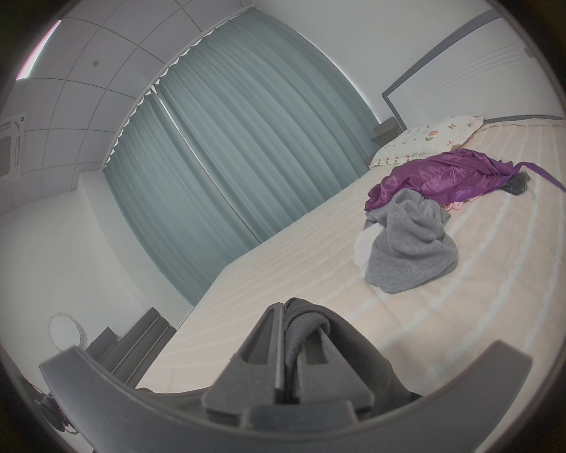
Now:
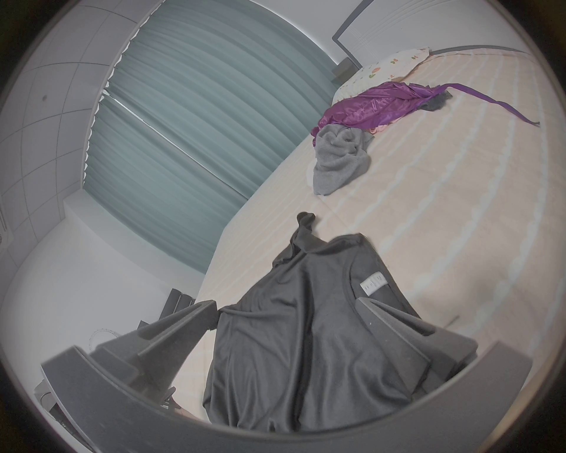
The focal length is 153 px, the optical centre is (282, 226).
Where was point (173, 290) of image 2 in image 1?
[152, 309]
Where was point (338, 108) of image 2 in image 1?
[411, 169]
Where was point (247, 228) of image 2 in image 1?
[252, 284]
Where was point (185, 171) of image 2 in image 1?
[203, 194]
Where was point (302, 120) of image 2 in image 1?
[335, 173]
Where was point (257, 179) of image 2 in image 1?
[274, 224]
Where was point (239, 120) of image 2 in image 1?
[272, 158]
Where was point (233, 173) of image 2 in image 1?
[251, 211]
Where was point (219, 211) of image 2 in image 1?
[225, 245]
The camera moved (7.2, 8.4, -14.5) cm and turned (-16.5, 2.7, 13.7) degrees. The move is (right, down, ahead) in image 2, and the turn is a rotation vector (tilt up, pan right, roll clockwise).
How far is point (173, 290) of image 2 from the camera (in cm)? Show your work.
Match in image 1: (152, 309)
Lens distortion: too large to triangulate
Estimated depth ≈ 188.8 cm
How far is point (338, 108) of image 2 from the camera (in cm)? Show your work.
Match in image 1: (411, 169)
Lens distortion: too large to triangulate
Estimated depth ≈ 37.6 cm
